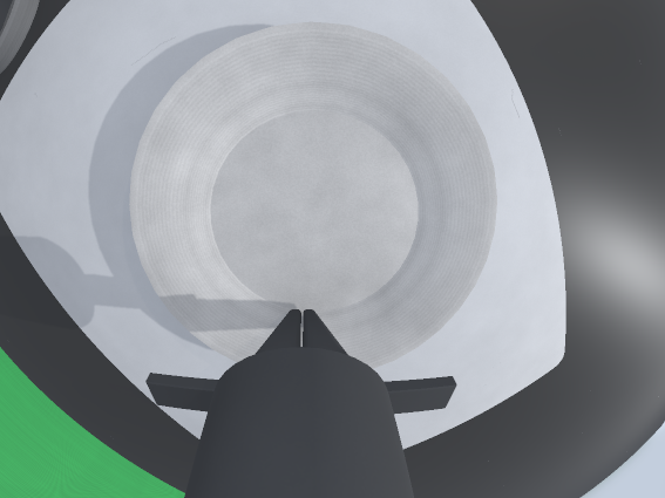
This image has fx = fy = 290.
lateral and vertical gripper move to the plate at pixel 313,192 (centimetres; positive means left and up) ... (-0.5, +6.4)
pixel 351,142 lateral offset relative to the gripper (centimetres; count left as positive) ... -2.1
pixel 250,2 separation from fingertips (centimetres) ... 16.3
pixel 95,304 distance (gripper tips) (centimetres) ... 14.0
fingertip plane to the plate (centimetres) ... 0.5
